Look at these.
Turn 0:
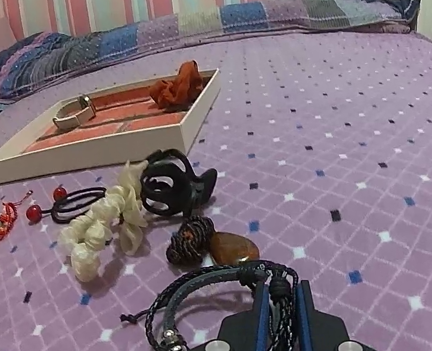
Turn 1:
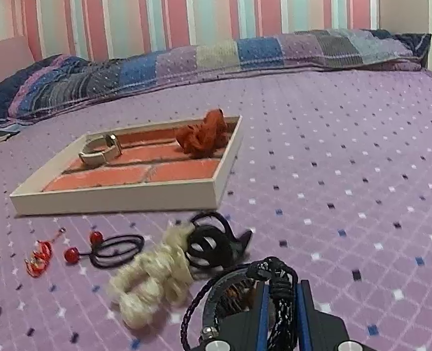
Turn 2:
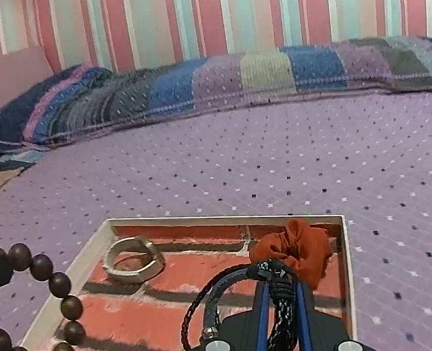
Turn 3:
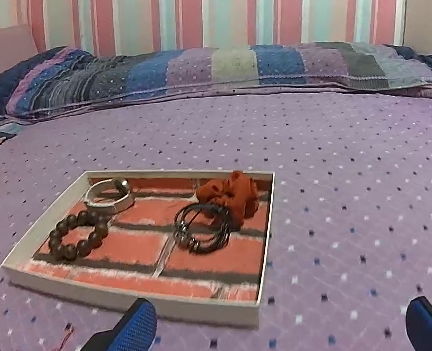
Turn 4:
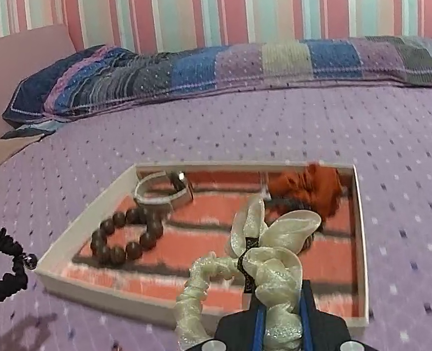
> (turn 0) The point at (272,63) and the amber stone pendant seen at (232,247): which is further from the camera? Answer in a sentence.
The farther one is the point at (272,63).
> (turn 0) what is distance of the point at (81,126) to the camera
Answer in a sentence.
That's 476 millimeters.
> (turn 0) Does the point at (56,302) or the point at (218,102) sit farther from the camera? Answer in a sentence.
It would be the point at (218,102).
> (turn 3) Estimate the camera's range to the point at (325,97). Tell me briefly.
Approximately 960 millimeters.
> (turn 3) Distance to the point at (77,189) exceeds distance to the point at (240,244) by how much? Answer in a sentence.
The gap is 135 millimeters.
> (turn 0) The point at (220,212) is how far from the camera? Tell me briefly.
217 millimeters from the camera.
